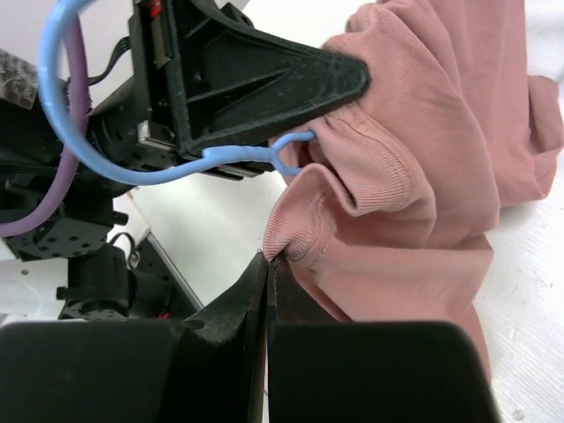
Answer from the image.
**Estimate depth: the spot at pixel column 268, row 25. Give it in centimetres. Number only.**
56.7

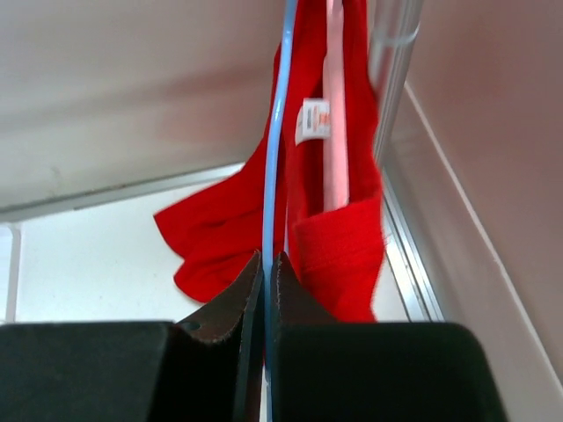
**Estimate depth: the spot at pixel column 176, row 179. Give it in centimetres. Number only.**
62.2

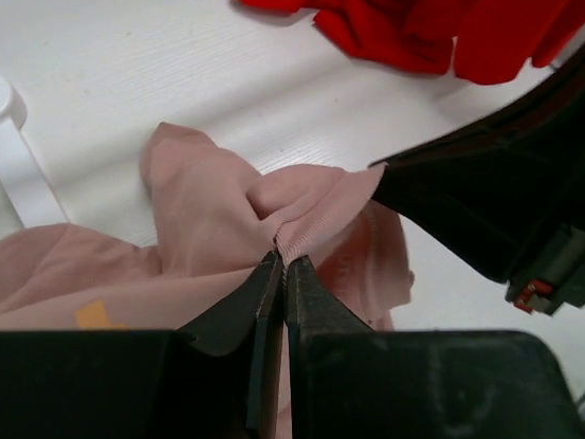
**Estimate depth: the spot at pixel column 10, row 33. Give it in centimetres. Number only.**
40.0

